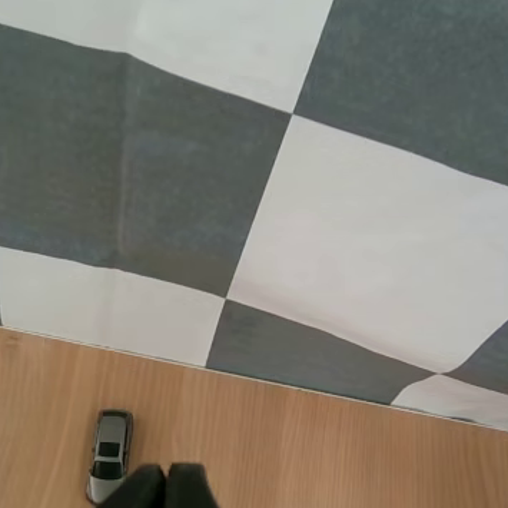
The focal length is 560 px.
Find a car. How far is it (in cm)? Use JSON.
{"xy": [116, 424], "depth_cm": 38.9}
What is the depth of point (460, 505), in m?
0.44
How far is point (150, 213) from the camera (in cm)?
32.0
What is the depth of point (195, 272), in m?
0.36
